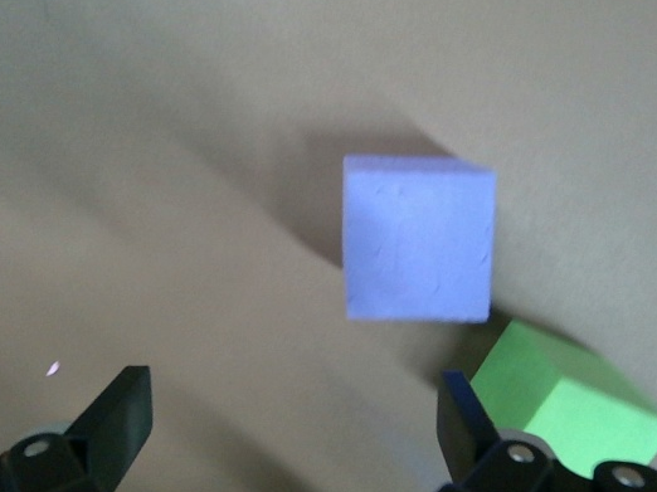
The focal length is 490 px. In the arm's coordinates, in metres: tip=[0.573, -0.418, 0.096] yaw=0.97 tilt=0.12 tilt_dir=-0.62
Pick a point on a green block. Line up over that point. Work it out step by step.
Green block: pixel (539, 384)
Where the gripper would land: (307, 289)
Gap right in the image: about 0.105 m
Gap up in the image: about -0.028 m
Image right, in the arm's axes = (cos(yaw), sin(yaw)) = (cos(0.97), sin(0.97)) = (0.565, 0.825)
Image up, in the arm's axes = (-sin(yaw), cos(yaw)) = (-0.825, 0.565)
Move = gap right * image right + gap up * image up = 0.105 * (0.565, 0.825) + (-0.028) * (-0.825, 0.565) = (0.082, 0.071) m
Target = tip + move = (0.573, -0.418) + (0.082, 0.071) = (0.655, -0.347) m
Length of the move = sqrt(0.082^2 + 0.071^2) = 0.108 m
Lined up already (within 0.02 m)? 0.108 >= 0.02, so no
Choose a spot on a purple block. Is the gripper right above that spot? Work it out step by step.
Purple block: pixel (418, 212)
Where the gripper would land: (307, 289)
Gap right in the image: about 0.048 m
Gap up in the image: about 0.054 m
Image right, in the arm's axes = (cos(yaw), sin(yaw)) = (cos(0.97), sin(0.97)) = (0.565, 0.825)
Image up, in the arm's axes = (-sin(yaw), cos(yaw)) = (-0.825, 0.565)
Move = gap right * image right + gap up * image up = 0.048 * (0.565, 0.825) + 0.054 * (-0.825, 0.565) = (-0.017, 0.070) m
Target = tip + move = (0.573, -0.418) + (-0.017, 0.070) = (0.556, -0.348) m
Length of the move = sqrt((-0.017)^2 + 0.070^2) = 0.072 m
Lined up (within 0.02 m)? 0.072 >= 0.02, so no
